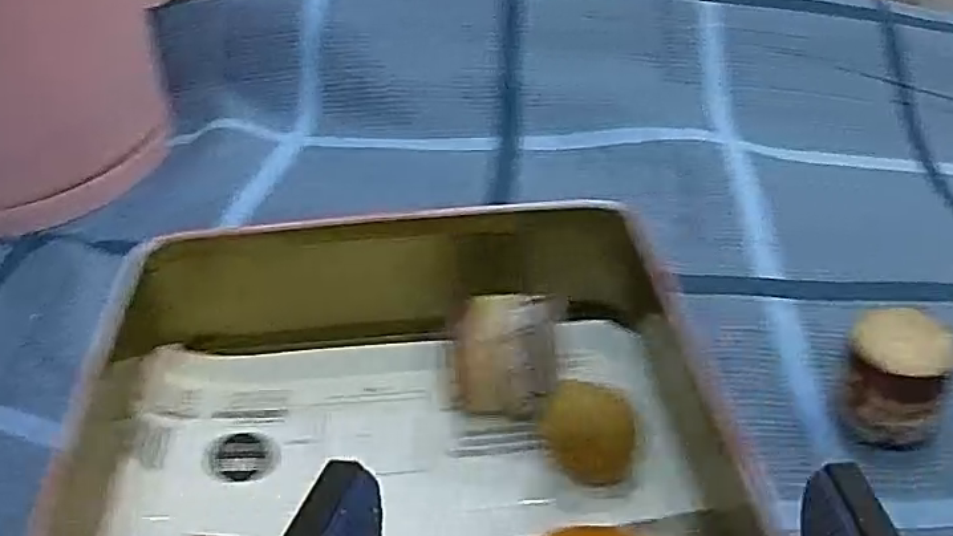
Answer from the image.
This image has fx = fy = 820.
1. Horizontal centring check: should the small jar move left or right, with the camera held still?
left
2. Is the kiwi too wide for the jaws at an opening of 5 cm? True or false?
false
3. If the small jar @ column 896, row 373 had to go to where the kiwi @ column 588, row 434 is, what would the move be in the camera's left/right, up/down and forward/back directions? Give it in centimetres. Count right and down and forward as positive.
[-8.5, +1.2, -1.2]
